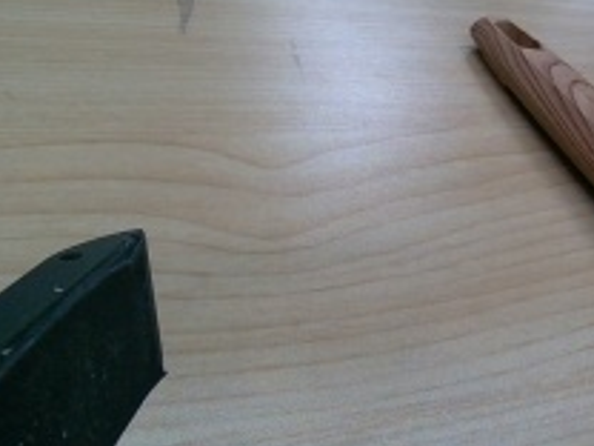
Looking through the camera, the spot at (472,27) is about 216 millimetres away.
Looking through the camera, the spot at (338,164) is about 174 millimetres away.
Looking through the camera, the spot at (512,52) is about 197 millimetres away.
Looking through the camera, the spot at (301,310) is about 140 millimetres away.
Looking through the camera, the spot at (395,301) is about 143 millimetres away.
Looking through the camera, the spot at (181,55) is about 203 millimetres away.
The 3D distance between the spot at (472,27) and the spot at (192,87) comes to 100 millimetres.
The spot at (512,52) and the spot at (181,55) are 106 millimetres apart.
